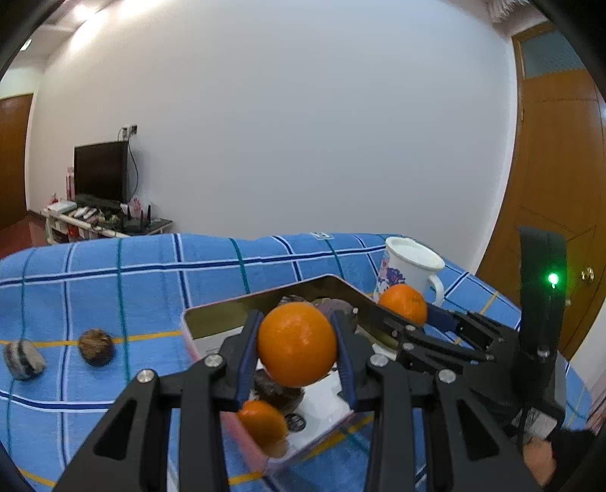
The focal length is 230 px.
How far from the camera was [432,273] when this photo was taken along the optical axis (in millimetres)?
280

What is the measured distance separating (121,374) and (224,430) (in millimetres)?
107

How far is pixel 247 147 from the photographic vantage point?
1.147 meters

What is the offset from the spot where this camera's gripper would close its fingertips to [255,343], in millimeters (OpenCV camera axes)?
(-18, 2, -36)

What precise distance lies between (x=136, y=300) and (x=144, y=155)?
1.543 m

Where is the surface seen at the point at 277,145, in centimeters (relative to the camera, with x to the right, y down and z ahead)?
(-10.4, -60.2, 112.6)

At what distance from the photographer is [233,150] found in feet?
3.816

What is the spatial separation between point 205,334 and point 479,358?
23.6 centimetres

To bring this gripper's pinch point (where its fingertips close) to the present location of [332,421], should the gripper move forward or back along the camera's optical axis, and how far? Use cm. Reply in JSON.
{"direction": "forward", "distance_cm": 2.8}

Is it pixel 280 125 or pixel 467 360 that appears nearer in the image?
pixel 467 360

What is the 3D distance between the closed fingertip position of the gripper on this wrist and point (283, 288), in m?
0.126

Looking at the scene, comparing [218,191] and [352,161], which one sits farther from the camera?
[218,191]

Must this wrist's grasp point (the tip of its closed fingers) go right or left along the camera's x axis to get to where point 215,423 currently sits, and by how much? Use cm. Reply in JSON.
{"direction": "left", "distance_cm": 2.3}

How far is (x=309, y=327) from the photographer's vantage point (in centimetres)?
9.4

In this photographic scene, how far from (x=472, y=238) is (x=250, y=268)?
4.679ft

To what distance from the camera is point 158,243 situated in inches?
9.96

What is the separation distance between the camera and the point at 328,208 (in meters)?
1.218

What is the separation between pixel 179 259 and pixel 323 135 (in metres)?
1.073

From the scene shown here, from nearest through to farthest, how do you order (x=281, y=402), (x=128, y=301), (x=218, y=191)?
(x=281, y=402)
(x=128, y=301)
(x=218, y=191)

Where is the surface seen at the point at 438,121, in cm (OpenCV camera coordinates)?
(77.0, -74.6, 91.7)

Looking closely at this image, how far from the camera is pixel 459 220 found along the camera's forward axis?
3.630ft

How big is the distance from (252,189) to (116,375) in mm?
1208

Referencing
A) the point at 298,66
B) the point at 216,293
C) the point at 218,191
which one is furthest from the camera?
the point at 218,191

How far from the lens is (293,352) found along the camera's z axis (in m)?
0.088

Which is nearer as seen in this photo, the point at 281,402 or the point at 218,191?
the point at 281,402

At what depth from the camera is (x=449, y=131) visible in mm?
924

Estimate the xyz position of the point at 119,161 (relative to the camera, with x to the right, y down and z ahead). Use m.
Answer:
(-1.199, -0.661, 1.121)
